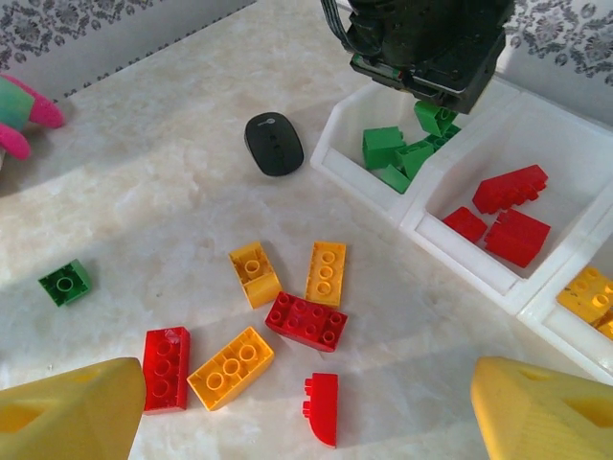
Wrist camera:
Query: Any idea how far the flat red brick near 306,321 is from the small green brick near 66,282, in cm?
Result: Just about 23.3 cm.
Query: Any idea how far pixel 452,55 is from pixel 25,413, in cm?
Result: Just about 25.0 cm.
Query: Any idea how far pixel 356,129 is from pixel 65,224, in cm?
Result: Just about 33.9 cm.
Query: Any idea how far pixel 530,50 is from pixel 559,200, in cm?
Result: Just about 21.8 cm.
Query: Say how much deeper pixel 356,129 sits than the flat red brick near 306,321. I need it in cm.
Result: 9.4 cm, approximately.
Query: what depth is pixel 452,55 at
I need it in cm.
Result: Close to 22.2 cm.
